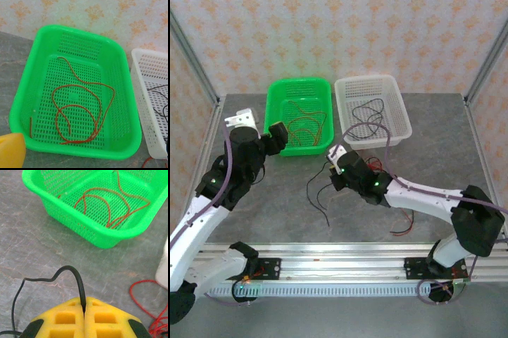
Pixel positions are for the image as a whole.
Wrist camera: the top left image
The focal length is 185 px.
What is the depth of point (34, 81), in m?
0.451
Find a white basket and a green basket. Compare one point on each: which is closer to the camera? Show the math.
White basket: pixel (143, 115), depth ≈ 49.0 cm
Green basket: pixel (79, 149), depth ≈ 32.5 cm
Compare the depths: 32.5 < 49.0
Answer: green basket
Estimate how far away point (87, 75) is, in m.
0.583
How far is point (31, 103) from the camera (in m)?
0.440
